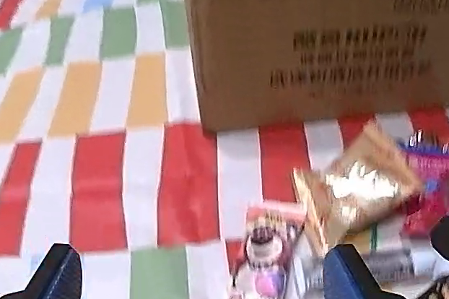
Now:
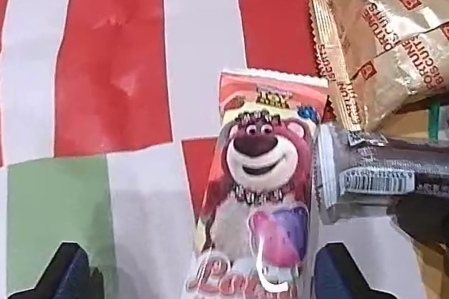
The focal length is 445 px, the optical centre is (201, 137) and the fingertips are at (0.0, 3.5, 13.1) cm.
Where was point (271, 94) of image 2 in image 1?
[274, 216]
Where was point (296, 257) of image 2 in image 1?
[275, 294]
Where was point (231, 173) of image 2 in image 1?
[247, 253]
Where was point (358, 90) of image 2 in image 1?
[323, 228]
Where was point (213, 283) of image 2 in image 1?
out of view
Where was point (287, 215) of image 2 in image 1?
[274, 274]
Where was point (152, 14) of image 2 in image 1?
[211, 171]
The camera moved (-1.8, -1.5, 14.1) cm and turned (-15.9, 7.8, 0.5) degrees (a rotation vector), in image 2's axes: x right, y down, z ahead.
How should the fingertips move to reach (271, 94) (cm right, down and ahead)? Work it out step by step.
Same point in image 1: (274, 216)
Lens distortion: small
With the camera's turn undone = (274, 216) rotated by (15.9, -7.8, -0.5) degrees = (212, 91)
Parallax in x = 212 - 271 = -59 px
Pixels from centre = 212 - 201 = 11 px
Depth = (focal length · move right - pixels from centre · move ahead) / parallax = (445 · (-1.8) - 11 · 14.1) / (-59) = (-801 - 155.1) / (-59) = -956.1 / (-59) = 16.2 cm
Right of the camera = (x - centre x) · depth / focal length = (271 - 201) · 16.2 / 445 = 2.5 cm
Down from the camera = (y - centre y) · depth / focal length = (94 - 137) · 16.2 / 445 = -1.6 cm
From the fingertips = (right, down, depth) - fingertips = (2.5, -1.6, 16.2) - (0.0, 3.5, 13.1) = (2.5, -5.1, 3.1) cm
Between the fingers? no
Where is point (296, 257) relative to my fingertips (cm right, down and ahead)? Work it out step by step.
Same point in image 1: (275, 294)
Lens distortion: too large to triangulate
Depth by eye ≈ 12.3 cm
Right of the camera ≈ 2.7 cm
Down from the camera ≈ 3.5 cm
From the fingertips = (right, down, depth) - fingertips = (2.7, 3.5, 12.3) - (0.0, 3.5, 13.1) = (2.7, 0.0, -0.8) cm
Between the fingers? maybe
